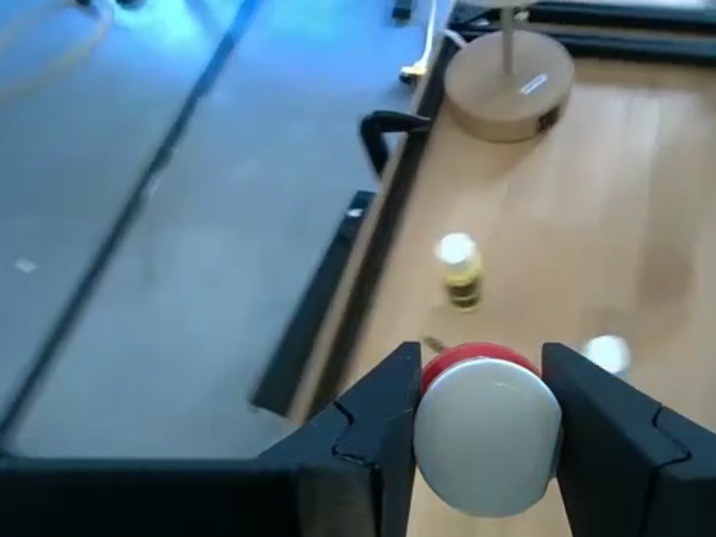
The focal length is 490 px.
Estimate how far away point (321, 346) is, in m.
0.46
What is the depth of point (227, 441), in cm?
130.6
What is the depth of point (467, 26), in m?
0.60
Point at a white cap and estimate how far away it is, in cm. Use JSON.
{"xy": [487, 416], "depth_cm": 8.4}
